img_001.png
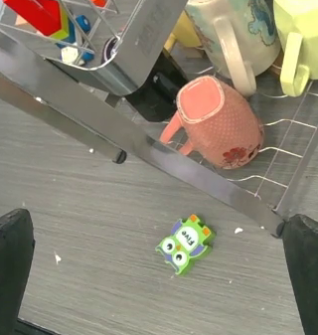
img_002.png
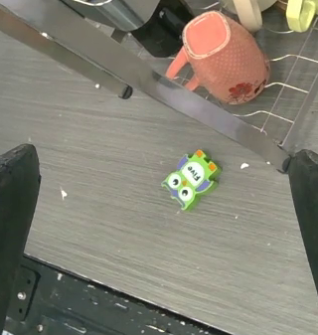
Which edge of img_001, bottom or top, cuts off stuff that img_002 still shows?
bottom
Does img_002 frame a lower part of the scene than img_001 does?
yes
